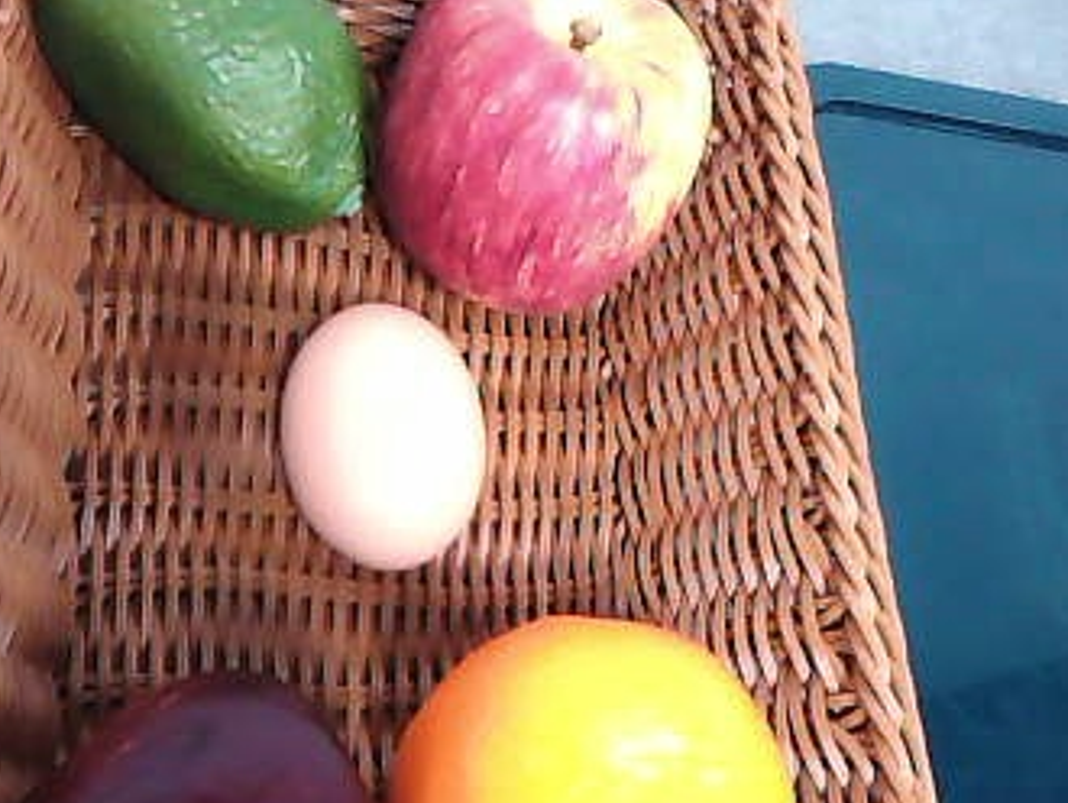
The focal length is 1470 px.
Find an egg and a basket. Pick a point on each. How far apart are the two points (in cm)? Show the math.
Egg: at (383, 422), depth ≈ 29.8 cm
Basket: at (95, 539), depth ≈ 31.0 cm
Offset in the image plane ≈ 6.6 cm
Depth offset = 31.0 - 29.8 = 1.2 cm
Straight-line distance = √(offset in the image plane² + depth offset²) = √(6.6² + 1.2²) = 6.7 cm
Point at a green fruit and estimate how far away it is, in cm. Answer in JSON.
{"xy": [195, 43], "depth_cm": 30.0}
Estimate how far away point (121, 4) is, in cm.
30.0
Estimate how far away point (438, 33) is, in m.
0.308
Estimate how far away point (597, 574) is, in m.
0.348
